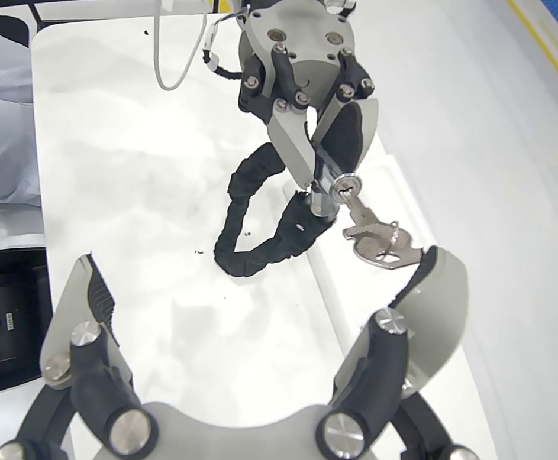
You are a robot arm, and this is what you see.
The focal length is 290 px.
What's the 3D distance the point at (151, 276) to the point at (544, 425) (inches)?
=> 69.6
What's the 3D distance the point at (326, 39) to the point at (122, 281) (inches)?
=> 14.7
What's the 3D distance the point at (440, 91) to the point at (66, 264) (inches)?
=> 76.1
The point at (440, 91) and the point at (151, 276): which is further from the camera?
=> point at (440, 91)
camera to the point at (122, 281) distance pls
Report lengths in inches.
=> 14.8
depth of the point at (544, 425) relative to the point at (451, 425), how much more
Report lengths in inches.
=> 29.5
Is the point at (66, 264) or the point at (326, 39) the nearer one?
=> point at (326, 39)
